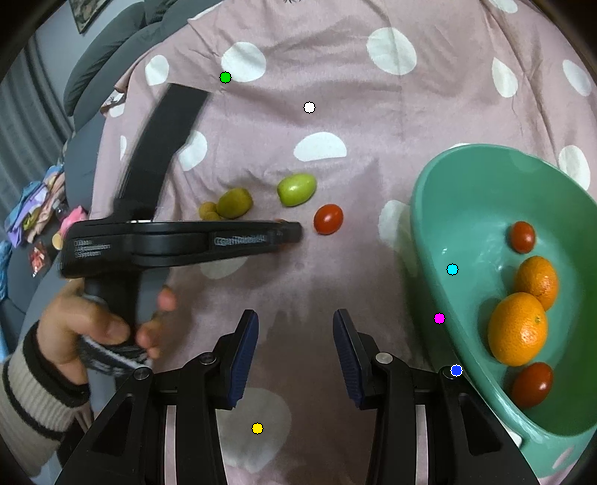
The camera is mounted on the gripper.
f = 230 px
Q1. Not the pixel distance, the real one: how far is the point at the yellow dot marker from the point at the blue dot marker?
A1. 10.5 centimeters

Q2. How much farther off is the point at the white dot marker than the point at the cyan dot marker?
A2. 11.6 centimeters

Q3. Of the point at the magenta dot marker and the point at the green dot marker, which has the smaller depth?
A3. The point at the magenta dot marker

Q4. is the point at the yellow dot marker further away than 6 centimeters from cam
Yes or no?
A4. Yes

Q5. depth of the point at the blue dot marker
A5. 6.2 centimeters

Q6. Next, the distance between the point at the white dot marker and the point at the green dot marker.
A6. 13.3 centimeters

